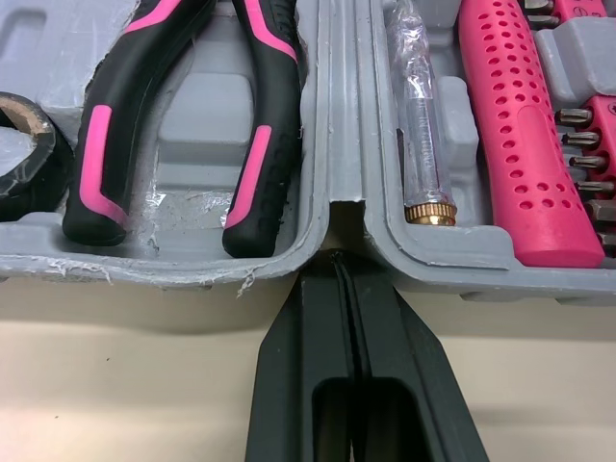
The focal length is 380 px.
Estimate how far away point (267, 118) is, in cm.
9.4
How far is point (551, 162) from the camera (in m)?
0.094
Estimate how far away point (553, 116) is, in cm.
11.1
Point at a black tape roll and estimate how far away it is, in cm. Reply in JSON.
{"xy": [24, 144], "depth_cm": 9.4}
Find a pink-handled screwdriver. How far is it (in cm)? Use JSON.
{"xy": [511, 126], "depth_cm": 10.0}
